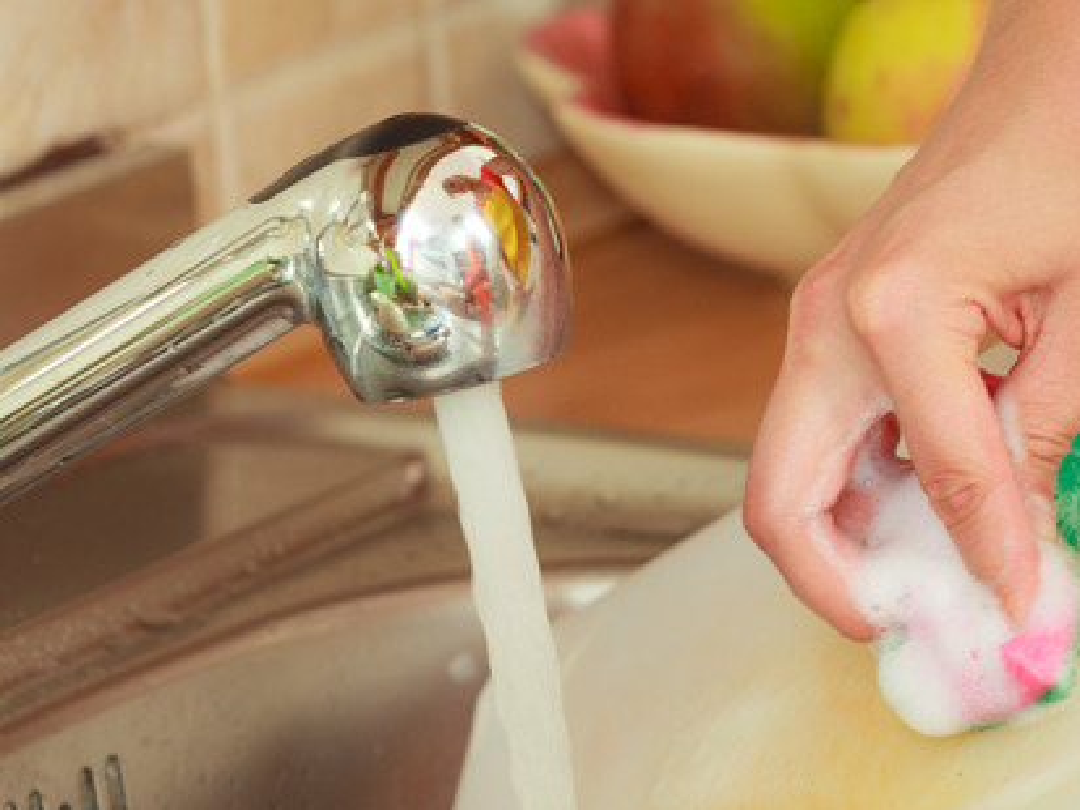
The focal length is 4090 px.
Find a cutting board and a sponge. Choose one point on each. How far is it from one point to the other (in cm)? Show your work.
Cutting board: pixel (1076, 808), depth: about 104.0 cm
Sponge: pixel (961, 612), depth: about 106.4 cm
Offset across the image: about 5.8 cm
Depth offset = 106.4 - 104.0 = 2.4 cm
Distance = sqrt(offset across the image^2 + depth offset^2) = sqrt(5.8^2 + 2.4^2) = 6.3 cm
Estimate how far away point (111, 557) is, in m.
1.264
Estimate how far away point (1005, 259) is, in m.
1.044
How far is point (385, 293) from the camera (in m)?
0.933
